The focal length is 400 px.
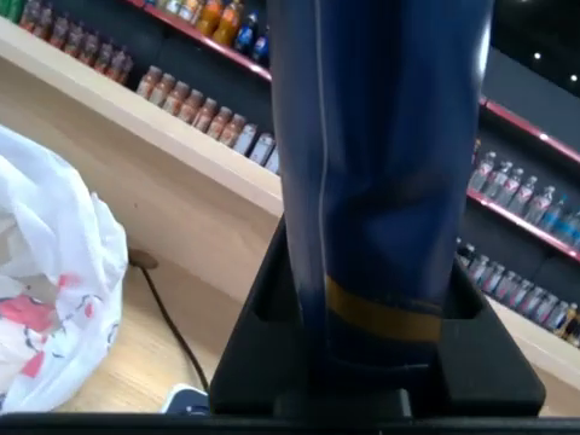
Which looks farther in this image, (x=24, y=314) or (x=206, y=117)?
(x=206, y=117)

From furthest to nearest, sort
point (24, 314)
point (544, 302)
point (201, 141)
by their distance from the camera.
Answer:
1. point (544, 302)
2. point (201, 141)
3. point (24, 314)

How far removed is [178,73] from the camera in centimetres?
196.2

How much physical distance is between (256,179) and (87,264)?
0.639 feet

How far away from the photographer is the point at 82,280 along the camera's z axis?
36.6 cm

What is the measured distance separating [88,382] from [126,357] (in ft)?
0.147

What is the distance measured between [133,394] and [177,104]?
5.436 ft

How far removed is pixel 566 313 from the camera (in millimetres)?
1619

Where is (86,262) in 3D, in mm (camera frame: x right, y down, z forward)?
(-183, 41, 374)

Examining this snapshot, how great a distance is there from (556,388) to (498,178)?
1564mm

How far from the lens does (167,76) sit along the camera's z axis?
1804 millimetres

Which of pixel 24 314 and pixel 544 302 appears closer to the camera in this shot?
pixel 24 314

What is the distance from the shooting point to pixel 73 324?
1.078ft

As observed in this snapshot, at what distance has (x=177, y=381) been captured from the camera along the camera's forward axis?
1.230 ft

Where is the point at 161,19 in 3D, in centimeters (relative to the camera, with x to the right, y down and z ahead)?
(-58.9, -91.4, 187.7)

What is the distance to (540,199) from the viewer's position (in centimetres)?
178.9

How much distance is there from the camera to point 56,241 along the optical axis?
0.387 meters

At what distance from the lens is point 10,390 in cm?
24.9

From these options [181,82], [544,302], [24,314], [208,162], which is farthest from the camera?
[181,82]

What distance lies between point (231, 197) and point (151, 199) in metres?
0.114

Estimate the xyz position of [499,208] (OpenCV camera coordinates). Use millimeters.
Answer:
(1013, -43, 1821)

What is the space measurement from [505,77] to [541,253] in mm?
869

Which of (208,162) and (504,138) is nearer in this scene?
(208,162)
